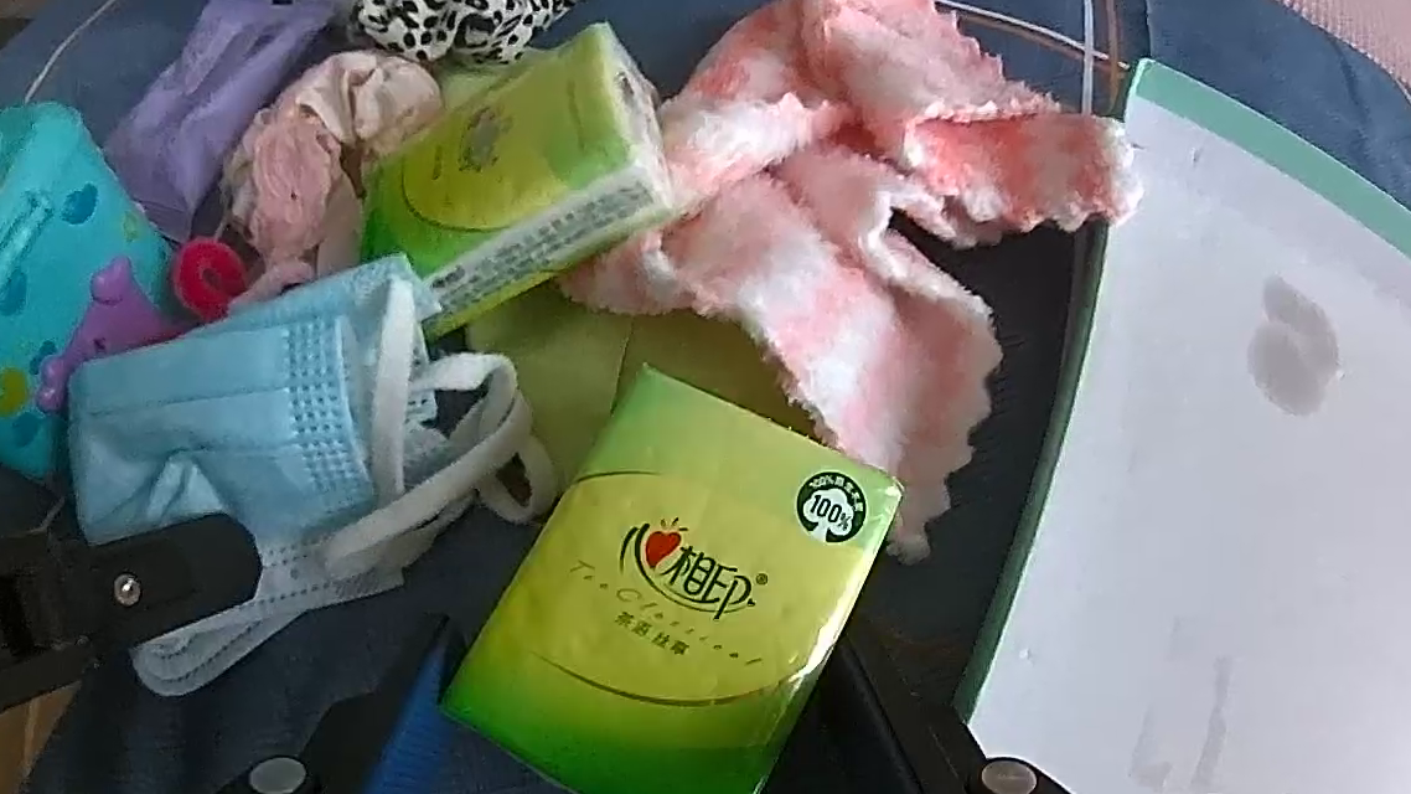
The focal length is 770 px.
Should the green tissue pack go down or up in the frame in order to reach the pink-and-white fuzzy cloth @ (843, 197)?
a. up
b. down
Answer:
a
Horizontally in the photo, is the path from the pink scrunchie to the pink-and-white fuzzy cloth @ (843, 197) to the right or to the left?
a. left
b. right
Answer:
b
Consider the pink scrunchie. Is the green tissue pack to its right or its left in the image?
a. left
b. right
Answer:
b
